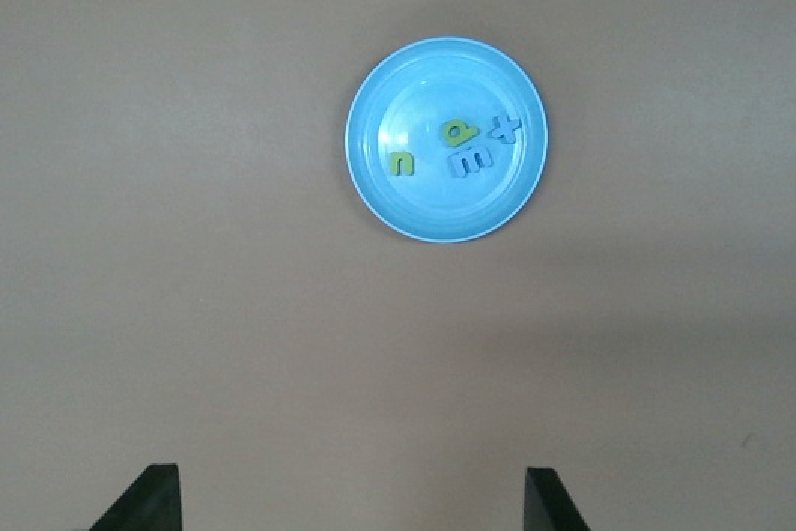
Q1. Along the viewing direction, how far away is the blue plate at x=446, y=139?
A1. 23.1 in

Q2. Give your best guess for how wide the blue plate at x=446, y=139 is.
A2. 7.8 in

